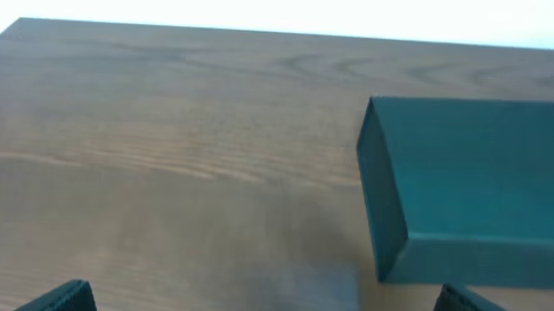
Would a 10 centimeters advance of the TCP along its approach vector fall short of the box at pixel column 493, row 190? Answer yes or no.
yes
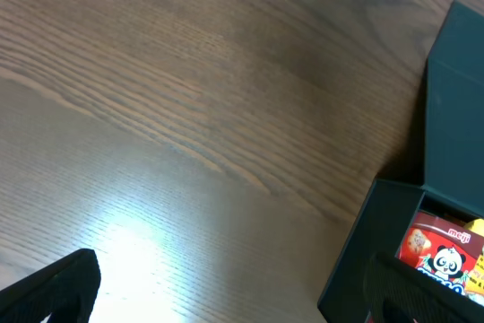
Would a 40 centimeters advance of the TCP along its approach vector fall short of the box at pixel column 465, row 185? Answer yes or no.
no
